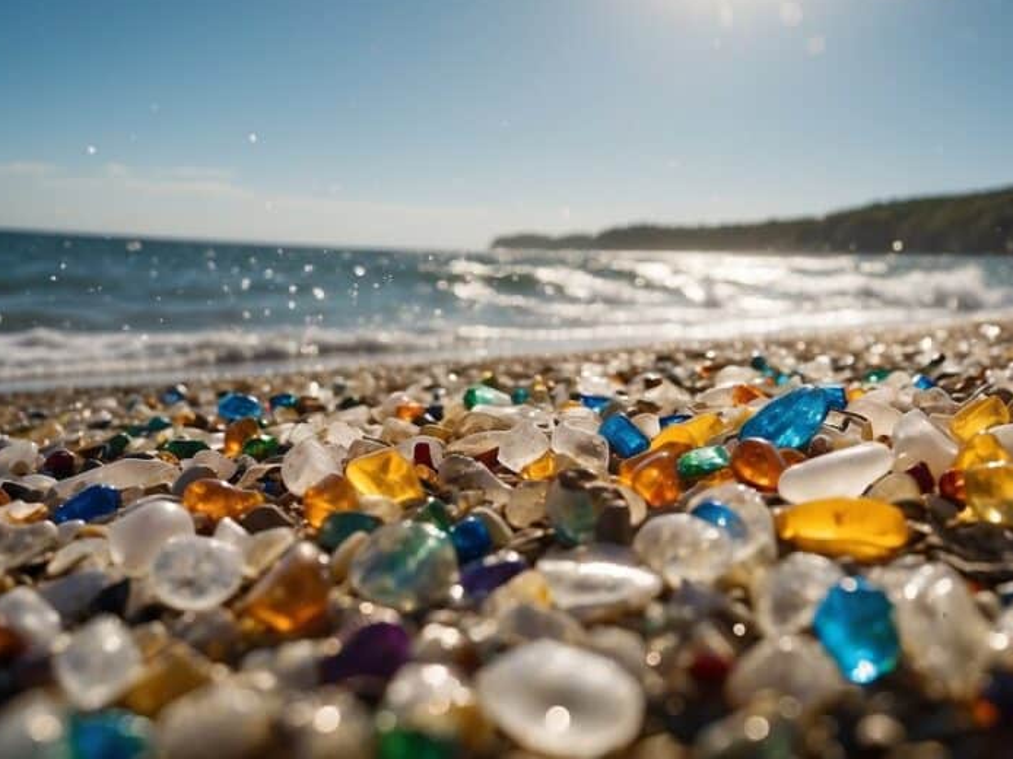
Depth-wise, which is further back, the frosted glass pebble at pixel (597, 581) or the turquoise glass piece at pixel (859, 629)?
the frosted glass pebble
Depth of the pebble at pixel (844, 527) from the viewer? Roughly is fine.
19 cm
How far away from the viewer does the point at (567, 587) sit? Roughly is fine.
17 cm
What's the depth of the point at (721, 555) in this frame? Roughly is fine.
18 cm
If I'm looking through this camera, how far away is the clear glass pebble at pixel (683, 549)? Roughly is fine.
18 cm
